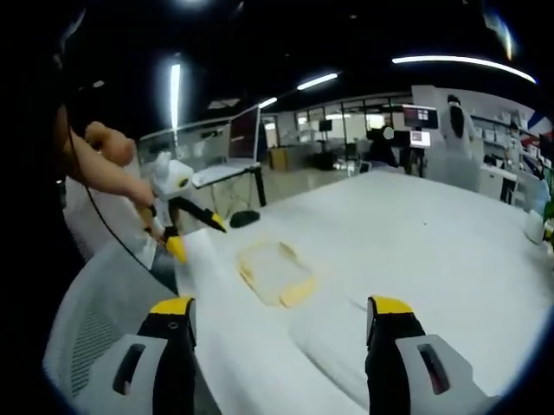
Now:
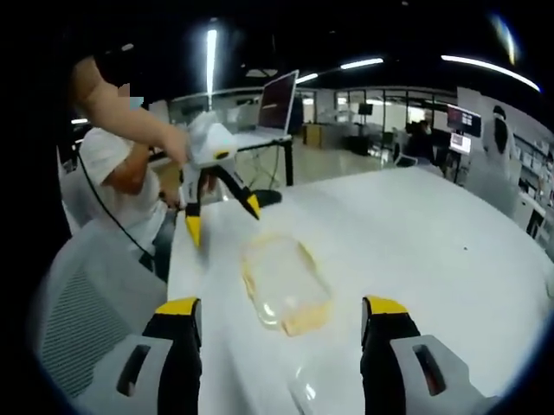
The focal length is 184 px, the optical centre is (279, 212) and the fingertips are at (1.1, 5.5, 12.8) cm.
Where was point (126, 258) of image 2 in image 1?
[142, 276]
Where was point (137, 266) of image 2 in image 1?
[151, 285]
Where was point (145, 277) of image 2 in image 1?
[161, 292]
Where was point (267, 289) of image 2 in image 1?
[263, 279]
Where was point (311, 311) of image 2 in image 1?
[301, 287]
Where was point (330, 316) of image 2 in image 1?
[315, 288]
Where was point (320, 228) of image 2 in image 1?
[297, 231]
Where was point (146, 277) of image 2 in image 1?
[162, 292]
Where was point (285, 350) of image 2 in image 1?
[285, 318]
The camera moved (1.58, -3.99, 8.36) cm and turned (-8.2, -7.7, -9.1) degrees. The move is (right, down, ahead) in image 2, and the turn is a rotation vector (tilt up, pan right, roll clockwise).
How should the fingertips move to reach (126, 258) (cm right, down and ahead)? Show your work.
Same point in image 1: (142, 276)
Lens distortion: too large to triangulate
Depth ≈ 20.8 cm
Right of the camera ≈ -24.2 cm
Down from the camera ≈ 7.2 cm
Offset = (right, down, depth) - fingertips = (-24.2, 7.2, 20.8) - (1.1, 5.5, 12.8) = (-25.3, 1.7, 8.0) cm
Would the fingertips close on that exact spot? no
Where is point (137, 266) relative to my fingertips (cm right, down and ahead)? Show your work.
Same point in image 1: (151, 285)
Lens distortion: too large to triangulate
Depth ≈ 21.9 cm
Right of the camera ≈ -22.9 cm
Down from the camera ≈ 8.7 cm
Offset = (right, down, depth) - fingertips = (-22.9, 8.7, 21.9) - (1.1, 5.5, 12.8) = (-24.0, 3.2, 9.1) cm
Would the fingertips close on that exact spot? no
